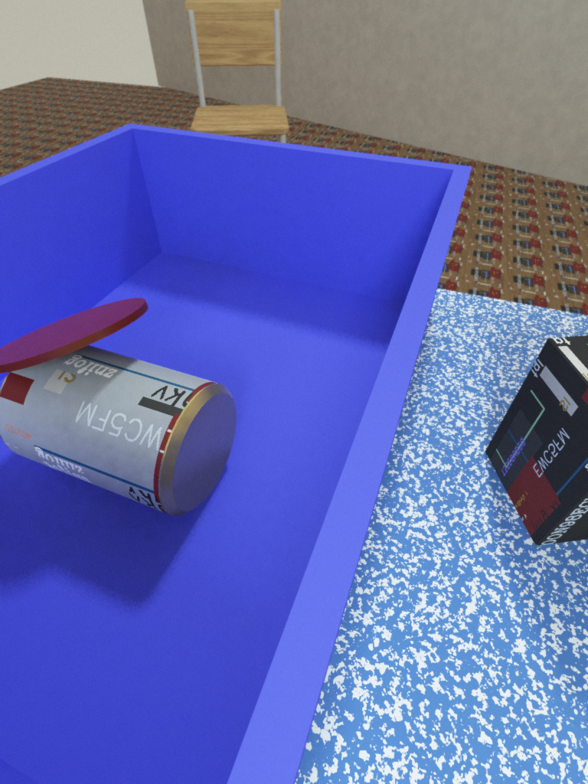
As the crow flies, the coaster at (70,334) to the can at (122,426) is 57 millimeters.
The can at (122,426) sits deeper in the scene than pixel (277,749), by 119 millimeters.
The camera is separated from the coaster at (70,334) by 213 millimeters.
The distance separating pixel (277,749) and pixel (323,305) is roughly 341 millimeters.
